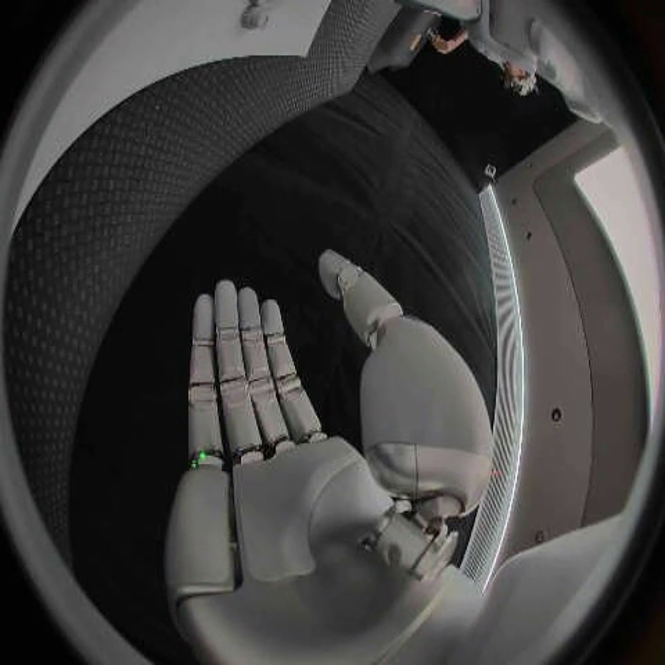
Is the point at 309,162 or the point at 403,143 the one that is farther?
the point at 403,143

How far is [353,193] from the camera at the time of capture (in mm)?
750

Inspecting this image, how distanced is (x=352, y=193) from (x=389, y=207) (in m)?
0.22

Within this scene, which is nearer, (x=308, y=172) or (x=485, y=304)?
(x=308, y=172)

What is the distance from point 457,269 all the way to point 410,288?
0.53 m

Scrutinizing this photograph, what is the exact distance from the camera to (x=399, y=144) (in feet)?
3.29

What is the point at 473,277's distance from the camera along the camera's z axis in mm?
1088

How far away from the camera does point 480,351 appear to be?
99.6cm

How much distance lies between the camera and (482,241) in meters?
1.31

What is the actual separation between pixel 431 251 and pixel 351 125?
75.6 cm

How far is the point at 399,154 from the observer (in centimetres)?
97.4

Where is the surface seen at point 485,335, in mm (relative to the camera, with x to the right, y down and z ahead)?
(1133, 23, 1060)

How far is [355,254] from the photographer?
0.70 meters

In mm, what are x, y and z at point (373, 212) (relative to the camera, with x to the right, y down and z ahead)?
(210, -438, 779)

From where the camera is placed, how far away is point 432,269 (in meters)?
0.89

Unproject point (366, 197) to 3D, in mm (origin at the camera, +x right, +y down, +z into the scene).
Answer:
(181, -501, 776)

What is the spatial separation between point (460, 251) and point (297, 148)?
1.15 m

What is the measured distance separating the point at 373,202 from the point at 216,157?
0.77m

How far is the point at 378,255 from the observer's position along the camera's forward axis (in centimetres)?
74.7

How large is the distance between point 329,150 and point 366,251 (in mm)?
457
